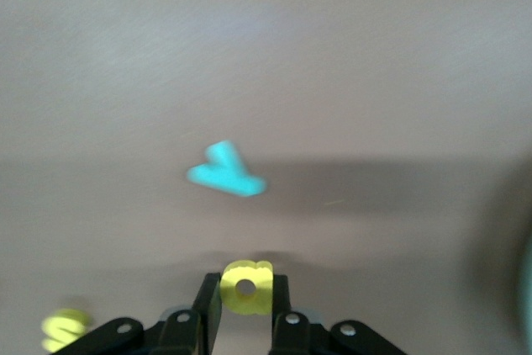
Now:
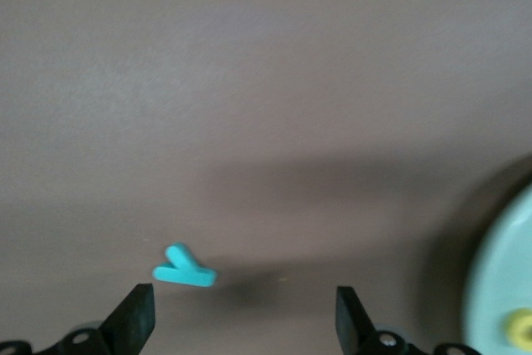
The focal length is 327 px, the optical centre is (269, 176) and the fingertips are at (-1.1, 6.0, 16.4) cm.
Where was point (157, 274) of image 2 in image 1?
[194, 174]
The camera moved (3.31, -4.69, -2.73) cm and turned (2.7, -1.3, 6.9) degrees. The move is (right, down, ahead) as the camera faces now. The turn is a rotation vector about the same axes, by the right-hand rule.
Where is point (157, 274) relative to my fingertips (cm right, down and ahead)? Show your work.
Match in image 1: (194, 174)
Lens distortion: small
Without the rotation = (194, 174) rotated by (-2.7, 1.3, -6.9) degrees = (203, 198)
Disparity in y = 198 − 274 = -76 px
Pixels from centre = 198 − 176 = 22 px
Depth = (focal length × move down − pixels from centre × move ahead) ÷ disparity = (327 × (-4.69) − 22 × (-2.73)) ÷ (-76) = (-1533.63 − (-60.06)) ÷ (-76) = -1473.57 ÷ (-76) = 19.4 cm
Right of the camera = (x − centre x) × depth ÷ focal length = (157 − 269) × 19.4 ÷ 327 = -6.6 cm
Down from the camera = (y − centre y) × depth ÷ focal length = (274 − 176) × 19.4 ÷ 327 = 5.8 cm
Offset = (right, down, depth) − fingertips = (-6.6, 5.8, 19.4) − (-1.1, 6.0, 16.4) = (-5.5, -0.2, 3.0) cm
Between the fingers? no
